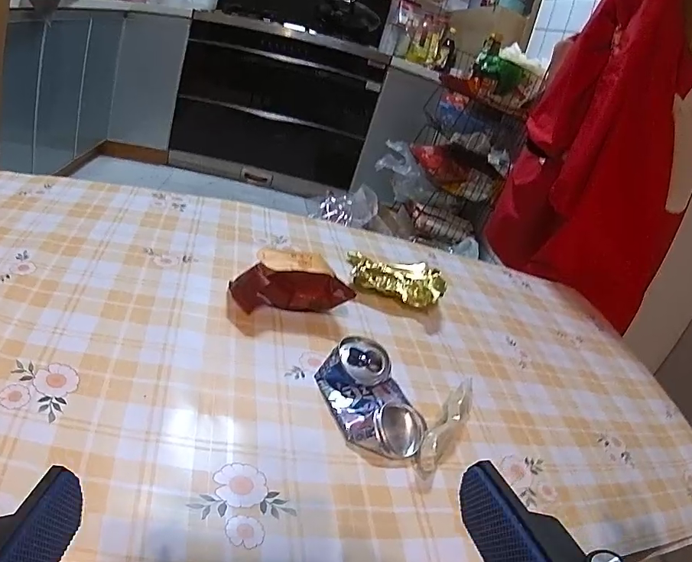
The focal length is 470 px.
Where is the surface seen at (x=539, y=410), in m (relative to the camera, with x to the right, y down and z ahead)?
(0.234, 0.145, 0.512)

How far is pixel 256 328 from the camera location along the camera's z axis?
1.524ft

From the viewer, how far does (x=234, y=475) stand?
30.8cm

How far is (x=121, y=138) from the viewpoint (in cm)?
203.2

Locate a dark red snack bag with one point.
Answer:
(290, 287)

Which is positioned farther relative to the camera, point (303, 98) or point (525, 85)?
point (303, 98)

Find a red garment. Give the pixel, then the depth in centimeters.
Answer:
(599, 130), 78.6 centimeters

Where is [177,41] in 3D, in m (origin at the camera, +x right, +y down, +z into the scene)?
(-0.706, -1.108, 1.837)

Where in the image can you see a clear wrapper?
(446, 424)

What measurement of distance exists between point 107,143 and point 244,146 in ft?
2.214

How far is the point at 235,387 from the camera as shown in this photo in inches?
15.14

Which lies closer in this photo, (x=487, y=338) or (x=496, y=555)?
(x=496, y=555)

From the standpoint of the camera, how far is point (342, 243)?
27.98 inches

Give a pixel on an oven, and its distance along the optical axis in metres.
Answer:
[278,100], 2.046 metres

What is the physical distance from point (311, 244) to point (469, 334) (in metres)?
0.255

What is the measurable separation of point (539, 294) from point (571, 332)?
0.114m

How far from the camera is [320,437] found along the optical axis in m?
0.369

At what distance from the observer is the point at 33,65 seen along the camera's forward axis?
1.129 m

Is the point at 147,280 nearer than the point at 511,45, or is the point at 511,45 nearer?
the point at 147,280

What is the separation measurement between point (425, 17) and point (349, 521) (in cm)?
259.9

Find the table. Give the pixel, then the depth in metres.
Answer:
[2,314], 0.352 metres

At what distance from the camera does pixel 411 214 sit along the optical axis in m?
1.793

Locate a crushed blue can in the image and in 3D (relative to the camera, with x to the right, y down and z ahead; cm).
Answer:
(366, 394), at (2.0, 10.1, 41.7)
